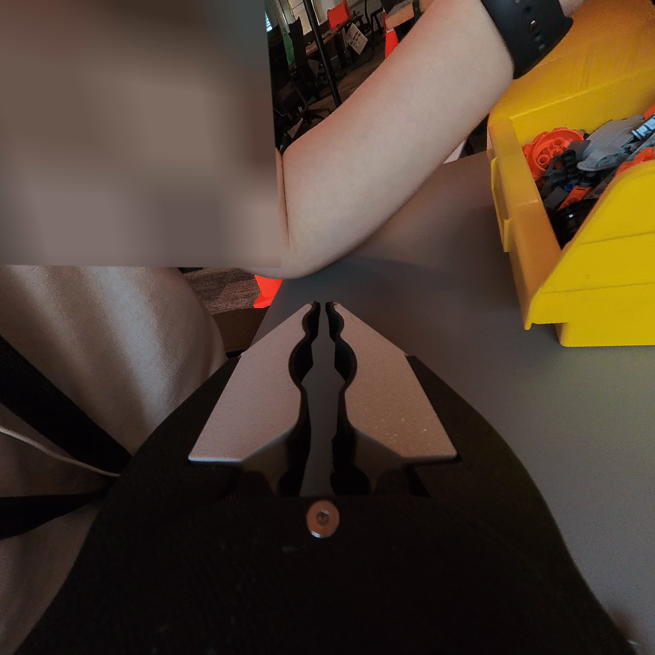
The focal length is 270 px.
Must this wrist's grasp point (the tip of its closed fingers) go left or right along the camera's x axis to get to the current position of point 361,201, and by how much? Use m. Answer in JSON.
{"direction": "right", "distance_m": 0.026}

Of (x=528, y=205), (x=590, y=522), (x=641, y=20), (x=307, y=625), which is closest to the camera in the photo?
(x=307, y=625)

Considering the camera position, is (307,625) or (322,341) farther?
(322,341)

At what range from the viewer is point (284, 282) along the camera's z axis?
0.302 metres

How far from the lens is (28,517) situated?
0.409 feet

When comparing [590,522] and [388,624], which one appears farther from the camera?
[590,522]

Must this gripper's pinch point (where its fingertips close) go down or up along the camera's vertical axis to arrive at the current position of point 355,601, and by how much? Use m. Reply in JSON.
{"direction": "down", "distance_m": 0.054}

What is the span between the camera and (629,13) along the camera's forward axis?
0.171 m

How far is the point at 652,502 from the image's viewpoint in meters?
0.102

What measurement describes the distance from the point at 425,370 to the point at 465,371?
0.283 feet

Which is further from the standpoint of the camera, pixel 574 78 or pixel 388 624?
pixel 574 78

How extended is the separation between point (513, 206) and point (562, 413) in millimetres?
112

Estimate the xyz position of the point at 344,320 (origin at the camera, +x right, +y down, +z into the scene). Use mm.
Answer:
(7, -3, 116)

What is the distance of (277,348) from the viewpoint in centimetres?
10.0

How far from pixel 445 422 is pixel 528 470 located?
85 mm

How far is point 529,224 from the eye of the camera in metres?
0.143

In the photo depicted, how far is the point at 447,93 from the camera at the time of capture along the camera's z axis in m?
0.159

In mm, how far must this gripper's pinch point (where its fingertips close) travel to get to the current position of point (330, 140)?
118

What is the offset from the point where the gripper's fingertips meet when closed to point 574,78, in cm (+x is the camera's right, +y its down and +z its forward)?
(17.8, -16.5, 4.4)

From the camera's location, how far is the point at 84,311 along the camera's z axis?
161mm

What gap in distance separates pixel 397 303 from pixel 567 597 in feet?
0.599

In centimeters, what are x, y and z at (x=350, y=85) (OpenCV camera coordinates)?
(36.2, -375.4, 426.2)

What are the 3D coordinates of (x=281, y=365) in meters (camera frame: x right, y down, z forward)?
(-0.015, 0.013, 0.092)

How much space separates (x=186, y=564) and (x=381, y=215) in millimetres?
214

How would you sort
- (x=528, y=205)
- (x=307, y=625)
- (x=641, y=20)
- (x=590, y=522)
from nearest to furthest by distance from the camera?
1. (x=307, y=625)
2. (x=590, y=522)
3. (x=528, y=205)
4. (x=641, y=20)

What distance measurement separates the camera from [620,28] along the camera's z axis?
176mm

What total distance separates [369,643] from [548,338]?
169 millimetres
